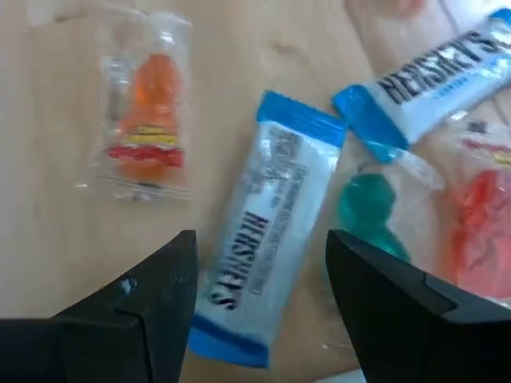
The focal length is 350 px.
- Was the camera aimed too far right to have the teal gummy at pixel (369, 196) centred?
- No
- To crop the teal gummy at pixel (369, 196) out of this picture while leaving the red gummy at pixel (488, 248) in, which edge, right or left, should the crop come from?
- Left
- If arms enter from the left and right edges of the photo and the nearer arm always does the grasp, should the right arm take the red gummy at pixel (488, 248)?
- Yes
